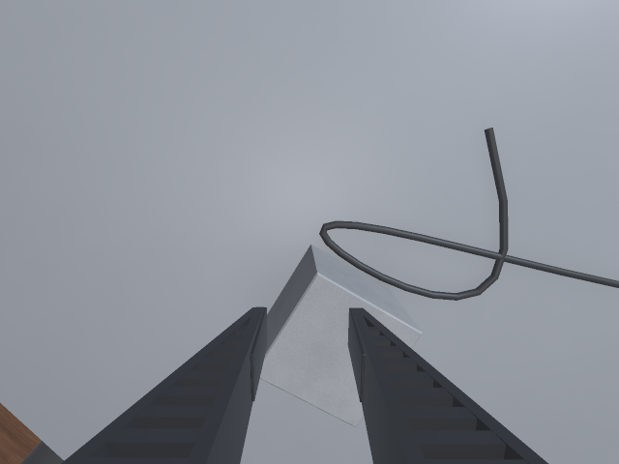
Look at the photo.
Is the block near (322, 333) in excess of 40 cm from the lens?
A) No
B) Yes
A

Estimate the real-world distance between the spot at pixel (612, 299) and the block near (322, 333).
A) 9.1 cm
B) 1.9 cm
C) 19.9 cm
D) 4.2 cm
C

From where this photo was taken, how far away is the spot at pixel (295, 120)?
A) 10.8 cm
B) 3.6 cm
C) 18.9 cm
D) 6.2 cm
C

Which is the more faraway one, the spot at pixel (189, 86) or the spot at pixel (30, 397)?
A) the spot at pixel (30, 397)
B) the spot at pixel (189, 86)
A

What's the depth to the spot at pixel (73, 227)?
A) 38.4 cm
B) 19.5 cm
B

